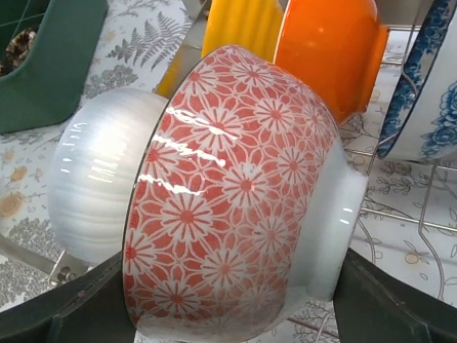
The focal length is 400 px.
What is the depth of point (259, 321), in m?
0.126
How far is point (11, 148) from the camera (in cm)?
46.9
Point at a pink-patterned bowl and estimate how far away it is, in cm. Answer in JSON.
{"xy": [244, 207], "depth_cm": 10.9}
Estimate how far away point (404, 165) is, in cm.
31.2
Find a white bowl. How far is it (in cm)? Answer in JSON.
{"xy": [102, 144], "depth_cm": 20.8}
